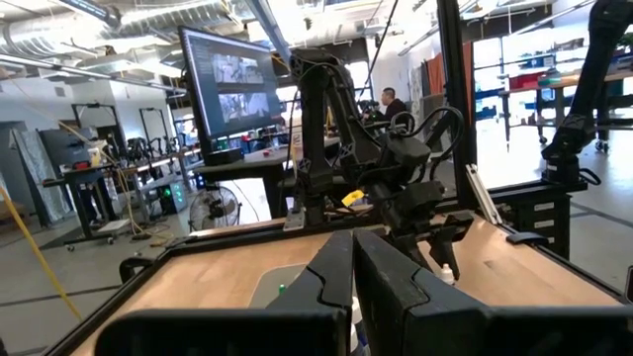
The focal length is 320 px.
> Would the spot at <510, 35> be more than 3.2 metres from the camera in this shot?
yes
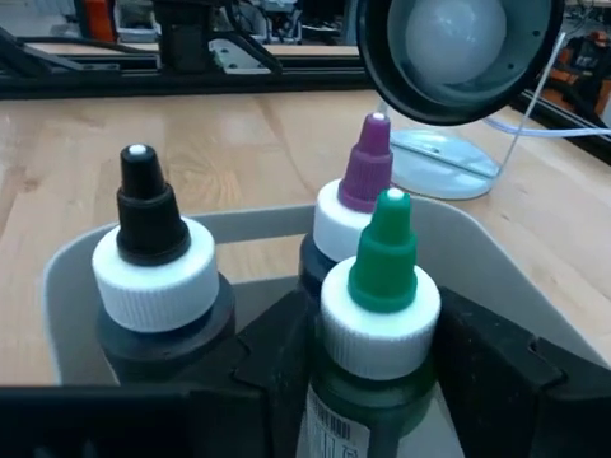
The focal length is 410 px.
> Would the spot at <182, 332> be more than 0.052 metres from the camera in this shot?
yes
